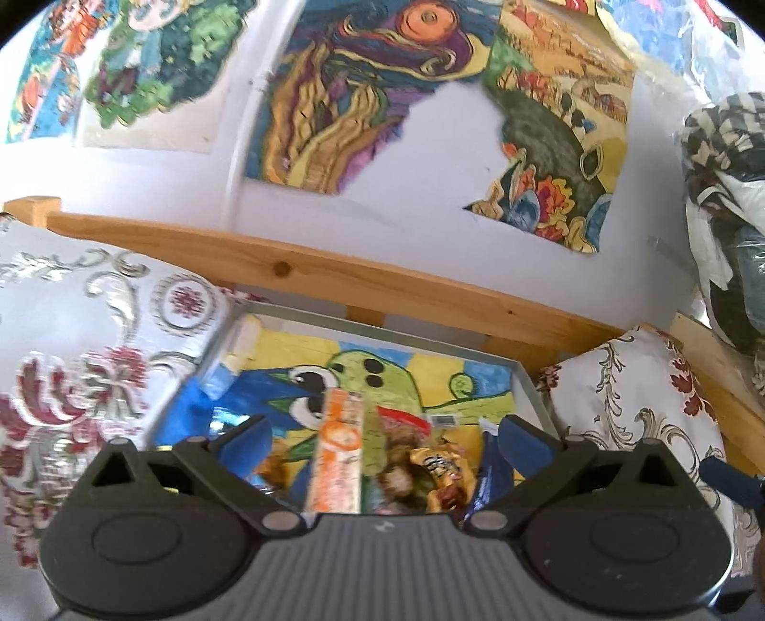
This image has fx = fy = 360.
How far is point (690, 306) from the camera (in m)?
0.551
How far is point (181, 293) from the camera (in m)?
0.298
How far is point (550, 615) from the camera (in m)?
0.035
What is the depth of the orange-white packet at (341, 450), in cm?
27.6
